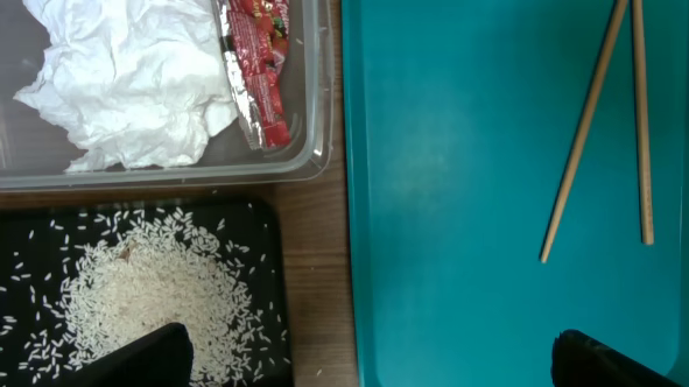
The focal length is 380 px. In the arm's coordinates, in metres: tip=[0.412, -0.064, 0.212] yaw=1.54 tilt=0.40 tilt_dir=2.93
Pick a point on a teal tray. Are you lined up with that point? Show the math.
Teal tray: pixel (470, 69)
Going straight down, the gripper lands at: (352, 238)
Offset right in the image ≈ 0.094 m
Offset up in the image ≈ 0.136 m
Image right, in the arm's axes = (cos(yaw), sin(yaw)) = (cos(1.54), sin(1.54)) = (0.031, 1.000)
Image up, in the arm's axes = (-sin(yaw), cos(yaw)) = (-1.000, 0.031)
Move = offset right * image right + offset up * image up = 0.094 * (0.031, 1.000) + 0.136 * (-1.000, 0.031) = (-0.133, 0.098) m
New position = tip + move = (0.412, -0.064) + (-0.133, 0.098) = (0.279, 0.034) m
Length of the move = sqrt((-0.133)^2 + 0.098^2) = 0.165 m
Lined up (within 0.02 m)? 0.165 >= 0.02, so no
